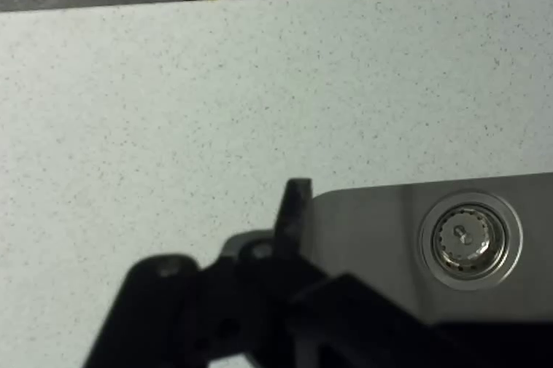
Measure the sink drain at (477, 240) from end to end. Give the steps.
Real size ≈ 11.2 cm
Opposite edges: (422, 240), (521, 240)
Apparent size = 521 - 422 = 99 px
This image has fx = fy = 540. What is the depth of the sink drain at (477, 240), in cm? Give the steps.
Distance from the camera = focal length * real size / apparent size = 540 * 11.2 / 99 = 61.1 cm
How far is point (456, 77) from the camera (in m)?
0.430
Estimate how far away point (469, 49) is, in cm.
42.9
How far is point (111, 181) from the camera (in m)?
0.419
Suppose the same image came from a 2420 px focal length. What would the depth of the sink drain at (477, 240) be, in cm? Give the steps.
Distance from the camera = focal length * real size / apparent size = 2420 * 11.2 / 99 = 273.8 cm
